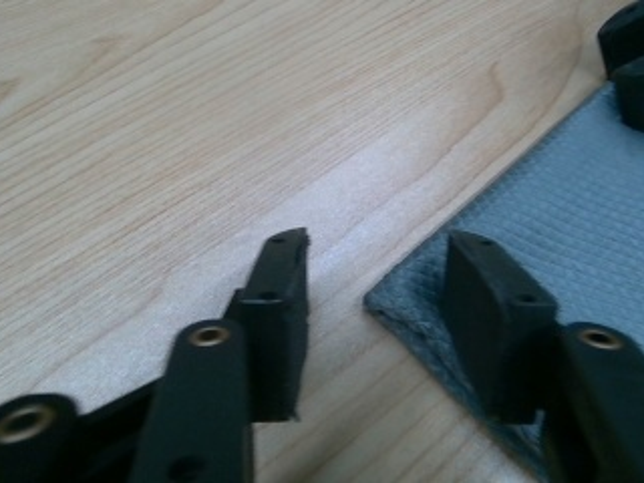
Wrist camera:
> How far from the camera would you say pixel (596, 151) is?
The camera is 13.3 centimeters from pixel (596, 151).
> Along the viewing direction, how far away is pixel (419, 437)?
Estimated at 9.7 centimeters.
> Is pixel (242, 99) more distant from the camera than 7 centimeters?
Yes.
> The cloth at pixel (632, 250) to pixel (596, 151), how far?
They're about 3.4 centimeters apart.
